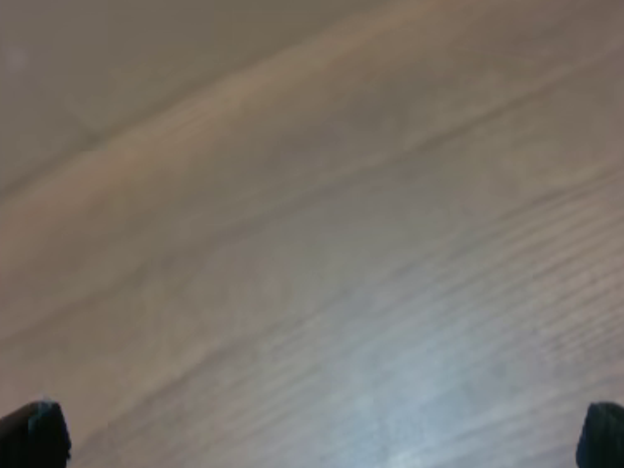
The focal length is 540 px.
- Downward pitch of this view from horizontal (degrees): 61
